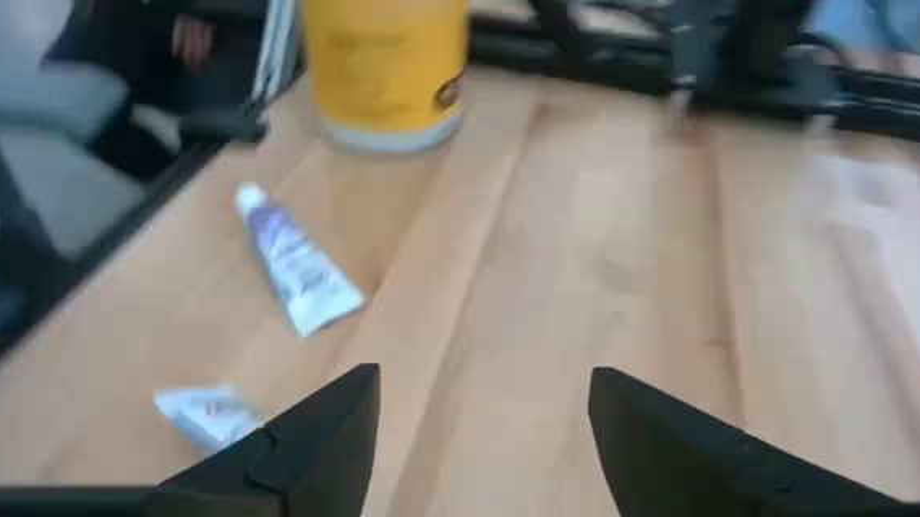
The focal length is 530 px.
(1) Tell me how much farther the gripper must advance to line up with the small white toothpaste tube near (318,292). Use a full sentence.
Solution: The small white toothpaste tube near (318,292) lies ahead of the gripper tips, along the gripper axis, by 6.2in.
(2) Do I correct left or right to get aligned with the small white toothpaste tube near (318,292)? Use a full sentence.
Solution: From the hand's current position, the small white toothpaste tube near (318,292) is to the left.
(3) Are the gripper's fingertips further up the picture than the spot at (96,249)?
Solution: No.
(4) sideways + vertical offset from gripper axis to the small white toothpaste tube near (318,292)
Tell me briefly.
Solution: It's 3.0in left and 1.5in down.
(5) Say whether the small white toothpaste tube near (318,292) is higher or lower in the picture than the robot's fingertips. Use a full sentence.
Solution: The small white toothpaste tube near (318,292) is higher in the picture.
